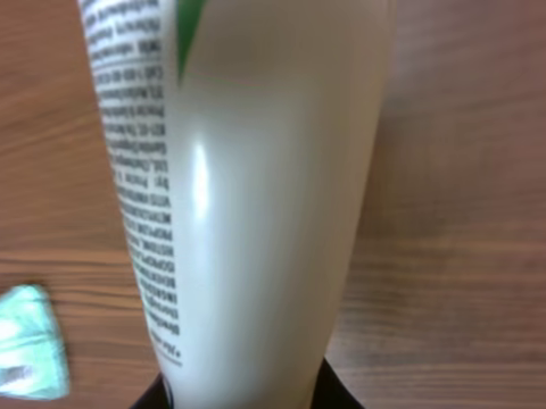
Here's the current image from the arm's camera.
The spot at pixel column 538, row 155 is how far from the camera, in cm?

18.8

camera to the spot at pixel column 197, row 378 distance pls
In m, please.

0.061

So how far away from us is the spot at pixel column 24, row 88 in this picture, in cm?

22.3

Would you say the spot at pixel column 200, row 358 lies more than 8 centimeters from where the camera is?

No

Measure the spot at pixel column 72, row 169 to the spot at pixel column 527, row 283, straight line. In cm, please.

27.3

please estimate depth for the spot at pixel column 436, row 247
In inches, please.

8.1

